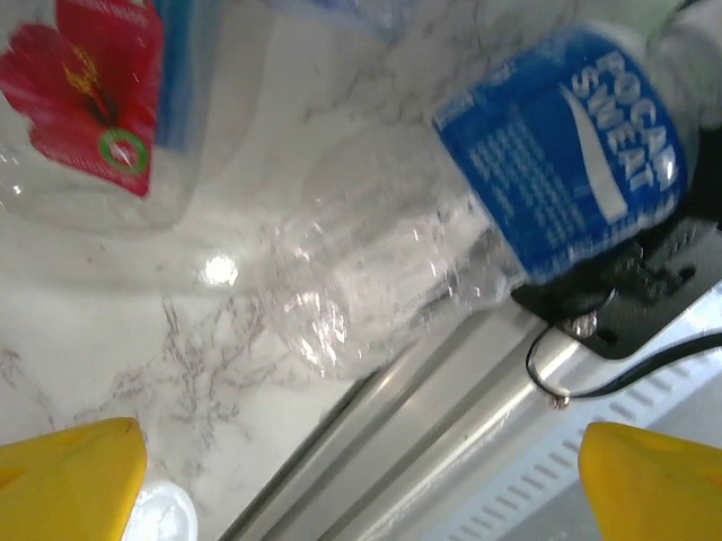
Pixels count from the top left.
shift to point the gripper at the blue label at (565, 143) (centimeters; count right and up as positive)	[+4.9, +5.6]
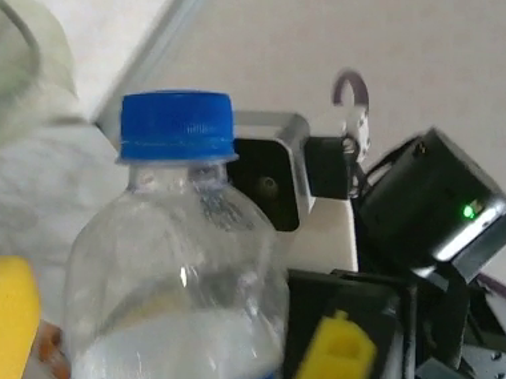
shift to point the gripper at the blue-labelled bottle at (177, 293) (centimeters; use signs: + is right and up)	[-2.9, -2.5]
